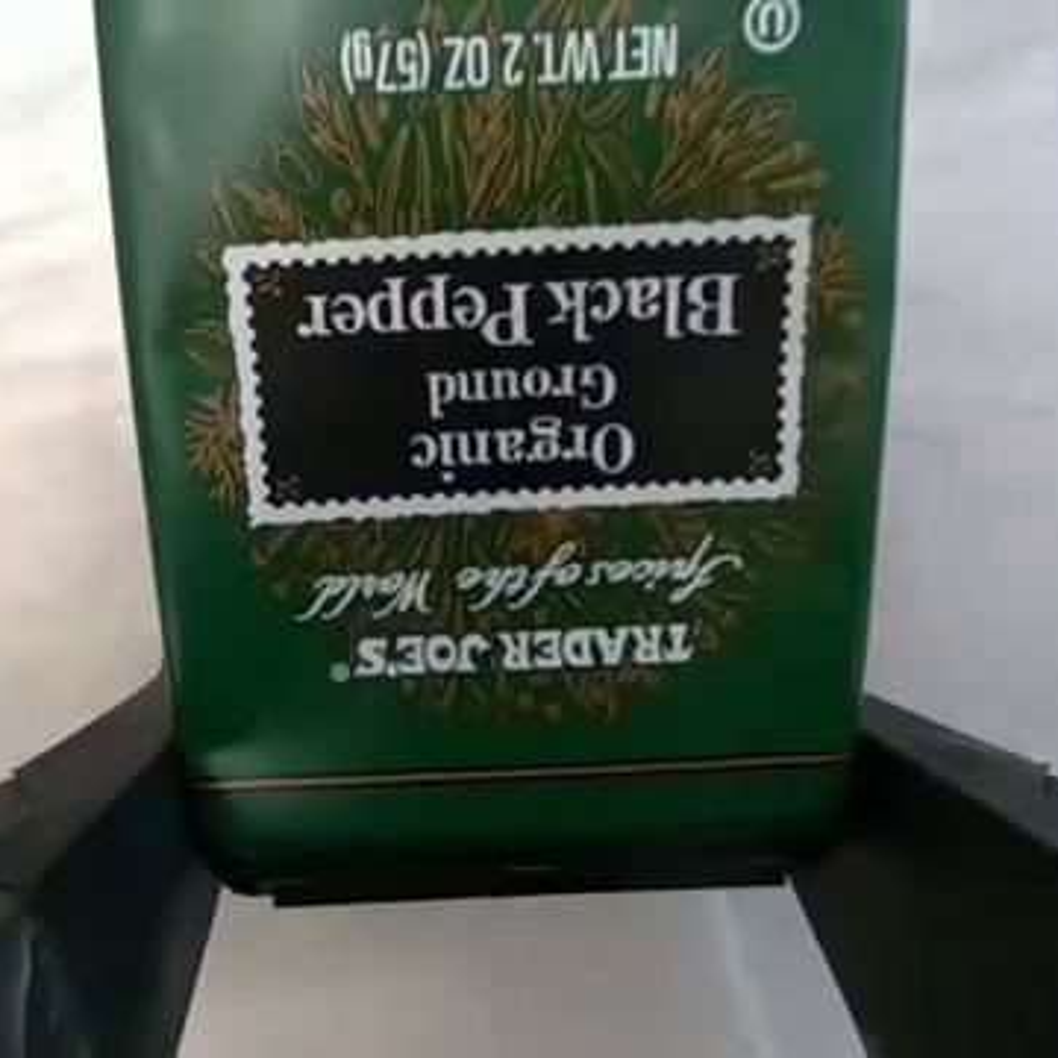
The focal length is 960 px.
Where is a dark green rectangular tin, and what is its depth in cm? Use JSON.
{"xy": [509, 218], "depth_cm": 7.2}
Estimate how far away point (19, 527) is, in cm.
12.8
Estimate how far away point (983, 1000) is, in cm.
7.1
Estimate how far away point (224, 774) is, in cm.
7.9
